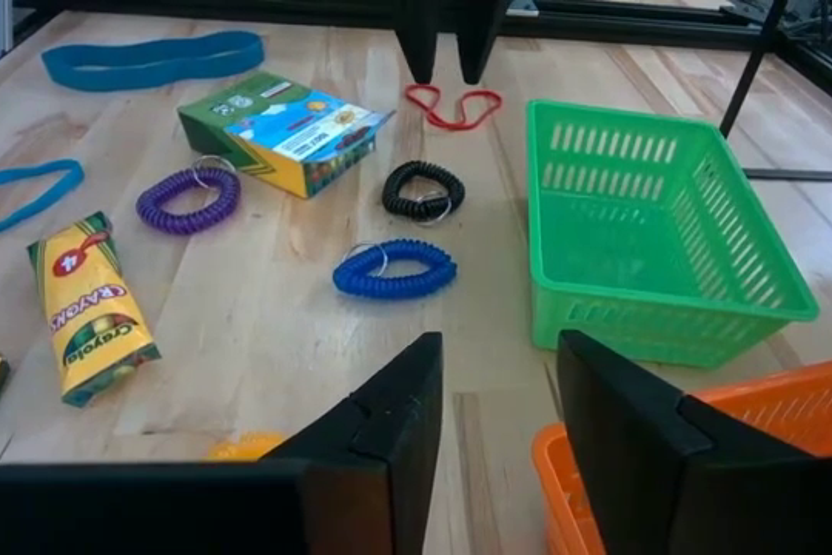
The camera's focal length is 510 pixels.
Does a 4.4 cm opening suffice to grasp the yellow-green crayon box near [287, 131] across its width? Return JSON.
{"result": false}
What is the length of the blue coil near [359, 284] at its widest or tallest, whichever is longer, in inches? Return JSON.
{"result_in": 2.3}
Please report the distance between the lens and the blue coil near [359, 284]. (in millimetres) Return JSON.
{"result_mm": 242}
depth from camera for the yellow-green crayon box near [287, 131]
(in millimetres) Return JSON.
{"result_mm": 298}
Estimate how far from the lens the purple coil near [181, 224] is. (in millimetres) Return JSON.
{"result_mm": 264}
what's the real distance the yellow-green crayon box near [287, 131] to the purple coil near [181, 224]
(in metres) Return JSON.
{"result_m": 0.081}
